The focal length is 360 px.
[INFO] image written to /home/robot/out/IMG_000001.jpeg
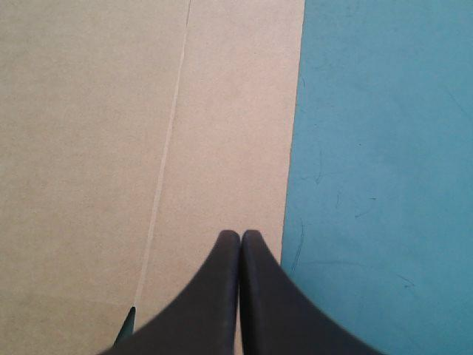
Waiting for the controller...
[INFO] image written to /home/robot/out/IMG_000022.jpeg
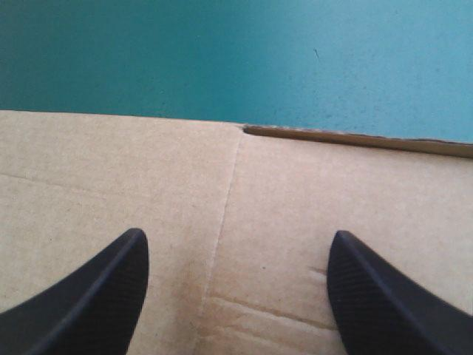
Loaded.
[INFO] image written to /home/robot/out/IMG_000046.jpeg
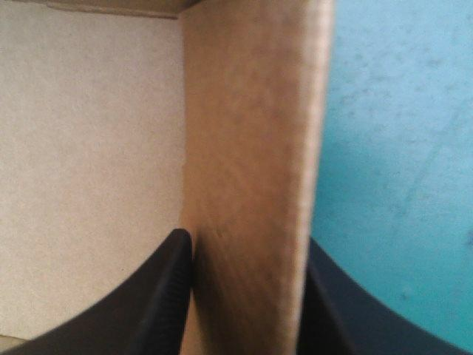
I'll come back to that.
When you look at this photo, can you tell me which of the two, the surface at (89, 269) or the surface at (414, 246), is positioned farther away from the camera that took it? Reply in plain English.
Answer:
Looking at the surface at (89, 269) and the surface at (414, 246), the one further back is the surface at (89, 269).
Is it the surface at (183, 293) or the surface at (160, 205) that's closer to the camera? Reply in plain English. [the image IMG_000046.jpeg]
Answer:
Comparing how far the surface at (183, 293) and the surface at (160, 205) are from the camera, the nearer is the surface at (183, 293).
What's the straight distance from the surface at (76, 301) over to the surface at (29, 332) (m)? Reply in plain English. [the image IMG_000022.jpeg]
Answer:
The distance separating the surface at (76, 301) and the surface at (29, 332) is roughly 0.013 meters.
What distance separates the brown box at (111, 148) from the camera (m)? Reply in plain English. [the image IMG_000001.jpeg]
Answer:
The brown box at (111, 148) is at a depth of 0.300 meters.
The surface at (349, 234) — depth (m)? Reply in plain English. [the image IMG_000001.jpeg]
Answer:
The surface at (349, 234) sits 0.272 meters from the camera.
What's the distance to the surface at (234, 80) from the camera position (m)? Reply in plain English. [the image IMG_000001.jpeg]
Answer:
The distance from the camera to the surface at (234, 80) is 0.309 meters.
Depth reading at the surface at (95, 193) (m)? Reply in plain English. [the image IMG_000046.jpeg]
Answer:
Along the camera's viewing axis, the surface at (95, 193) is 0.175 meters out.
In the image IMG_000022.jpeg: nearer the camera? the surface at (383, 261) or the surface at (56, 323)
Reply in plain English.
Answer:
Of the two, the surface at (383, 261) and the surface at (56, 323), the one nearest the camera is the surface at (56, 323).
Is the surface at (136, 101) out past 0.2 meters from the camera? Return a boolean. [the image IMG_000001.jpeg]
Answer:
true
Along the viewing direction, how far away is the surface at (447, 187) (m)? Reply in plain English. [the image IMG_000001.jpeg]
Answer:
Measured from the camera, the surface at (447, 187) is 0.276 meters away.
